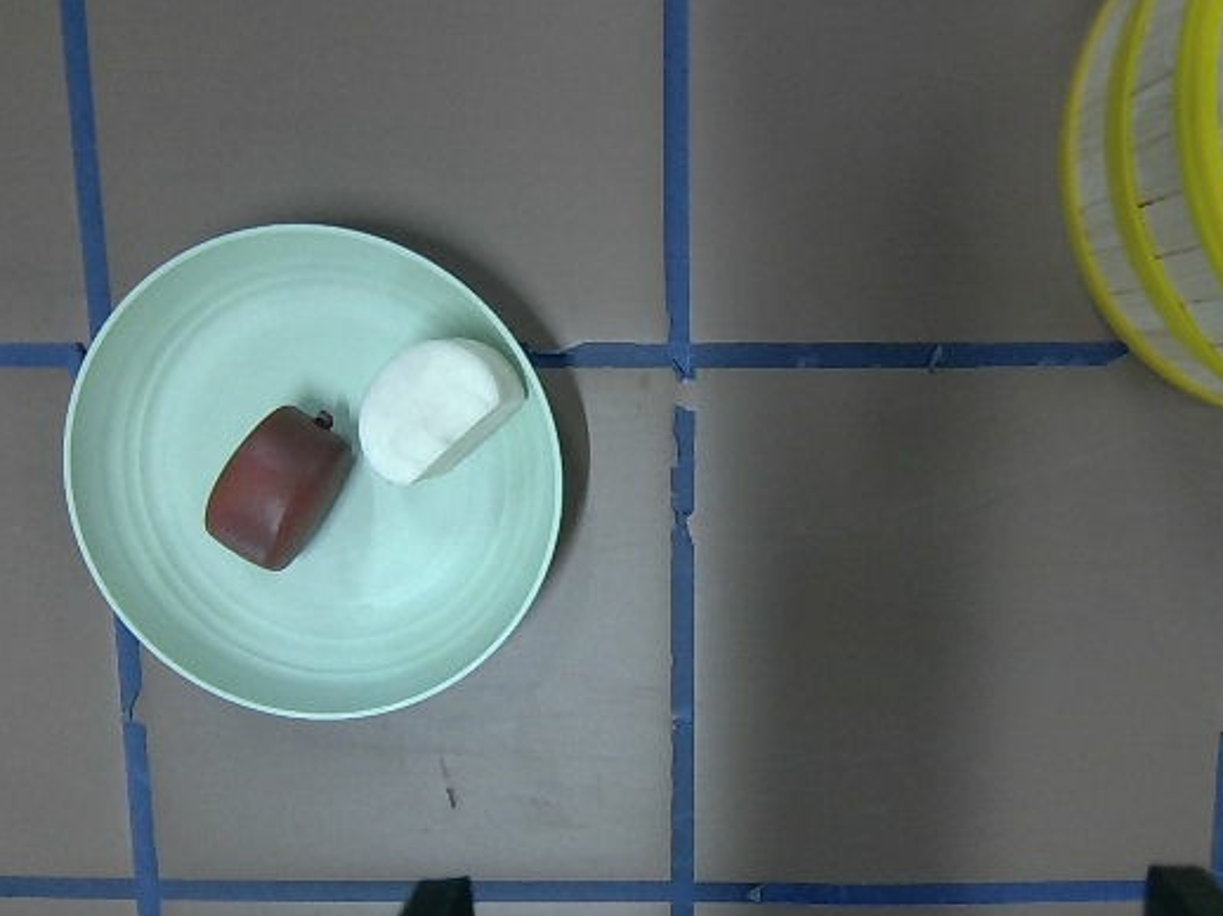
- Would the white bun @ (440, 411) turn out too wide for fingers spreading to 100mm?
- no
- The white bun @ (440, 411) needs to end up where the brown bun @ (279, 487) is; how far left/right, up/down and forward/back should it go by the camera's axes? No need to be exact.
- 63mm to the left / 28mm down / 7mm forward
